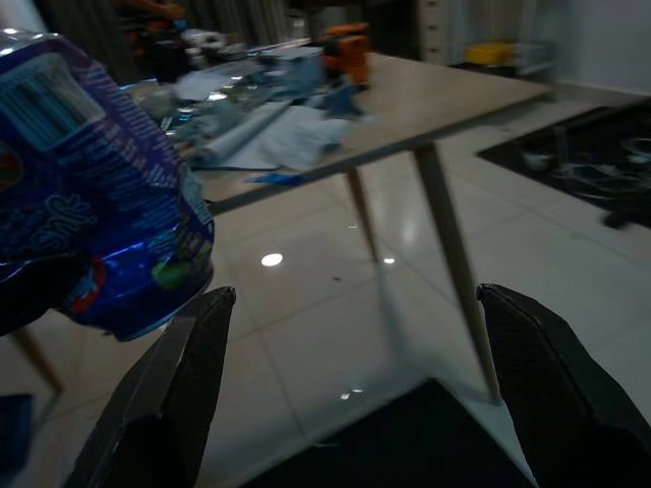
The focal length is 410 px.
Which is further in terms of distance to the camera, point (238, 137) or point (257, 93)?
point (257, 93)

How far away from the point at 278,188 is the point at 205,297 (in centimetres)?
37.8

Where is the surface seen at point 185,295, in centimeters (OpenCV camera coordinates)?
(-6.2, 2.5, 17.8)

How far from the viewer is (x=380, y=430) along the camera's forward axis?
876 mm

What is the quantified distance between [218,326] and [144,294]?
0.086 m

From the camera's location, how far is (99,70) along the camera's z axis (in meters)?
0.152

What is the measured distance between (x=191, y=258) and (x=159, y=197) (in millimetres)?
30

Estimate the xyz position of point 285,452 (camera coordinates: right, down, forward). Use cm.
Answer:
(-9.0, 46.4, 87.8)

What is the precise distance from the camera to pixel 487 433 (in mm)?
830

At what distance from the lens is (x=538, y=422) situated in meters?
0.079

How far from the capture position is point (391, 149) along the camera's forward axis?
19.68 inches

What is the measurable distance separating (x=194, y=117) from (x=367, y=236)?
0.705 metres

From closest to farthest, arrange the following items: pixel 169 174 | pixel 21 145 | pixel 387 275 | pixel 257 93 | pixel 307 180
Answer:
pixel 21 145 → pixel 169 174 → pixel 307 180 → pixel 257 93 → pixel 387 275

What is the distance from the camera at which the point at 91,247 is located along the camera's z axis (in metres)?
0.159

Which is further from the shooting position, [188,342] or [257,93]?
[257,93]

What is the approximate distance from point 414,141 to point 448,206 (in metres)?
0.200

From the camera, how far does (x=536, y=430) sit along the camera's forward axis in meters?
0.080

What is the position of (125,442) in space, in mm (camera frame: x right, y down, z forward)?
(-31, 32, 63)

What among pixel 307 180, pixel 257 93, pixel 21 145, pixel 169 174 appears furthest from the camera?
pixel 257 93

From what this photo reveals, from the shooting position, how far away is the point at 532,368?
8.2 centimetres

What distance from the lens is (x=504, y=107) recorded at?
20.97 inches

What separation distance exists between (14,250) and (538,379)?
170mm

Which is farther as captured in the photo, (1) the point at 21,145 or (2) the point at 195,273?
(2) the point at 195,273
